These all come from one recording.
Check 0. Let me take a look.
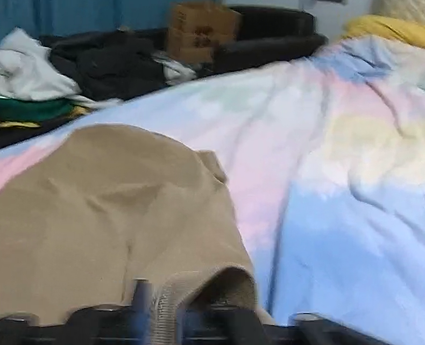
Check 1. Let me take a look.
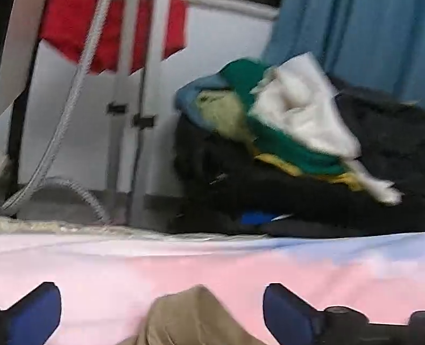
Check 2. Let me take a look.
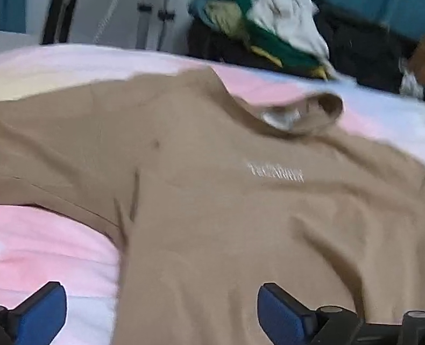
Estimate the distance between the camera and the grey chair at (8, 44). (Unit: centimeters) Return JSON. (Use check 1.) {"result_cm": 62.9}
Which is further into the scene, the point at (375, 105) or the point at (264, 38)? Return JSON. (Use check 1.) {"result": "point at (264, 38)"}
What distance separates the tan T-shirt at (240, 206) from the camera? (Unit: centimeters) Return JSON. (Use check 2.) {"result_cm": 41.4}
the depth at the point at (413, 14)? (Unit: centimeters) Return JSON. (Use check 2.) {"result_cm": 180.7}
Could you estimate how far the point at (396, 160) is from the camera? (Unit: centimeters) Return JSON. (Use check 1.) {"result_cm": 104.9}
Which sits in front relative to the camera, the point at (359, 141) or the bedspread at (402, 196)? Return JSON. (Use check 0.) {"result": "bedspread at (402, 196)"}
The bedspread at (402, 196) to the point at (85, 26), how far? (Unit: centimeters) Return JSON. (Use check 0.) {"result_cm": 159.4}
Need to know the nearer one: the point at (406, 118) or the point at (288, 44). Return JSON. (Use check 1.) {"result": "point at (406, 118)"}
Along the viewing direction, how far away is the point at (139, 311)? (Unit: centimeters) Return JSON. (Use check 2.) {"result_cm": 26.5}
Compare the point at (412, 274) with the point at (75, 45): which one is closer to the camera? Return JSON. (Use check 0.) {"result": "point at (412, 274)"}
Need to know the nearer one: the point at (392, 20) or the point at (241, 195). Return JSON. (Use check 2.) {"result": "point at (241, 195)"}
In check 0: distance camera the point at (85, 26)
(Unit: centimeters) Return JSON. {"result_cm": 168.0}
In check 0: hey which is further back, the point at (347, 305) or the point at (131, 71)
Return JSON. {"result": "point at (131, 71)"}
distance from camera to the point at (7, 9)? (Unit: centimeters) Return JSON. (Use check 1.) {"result_cm": 57.3}
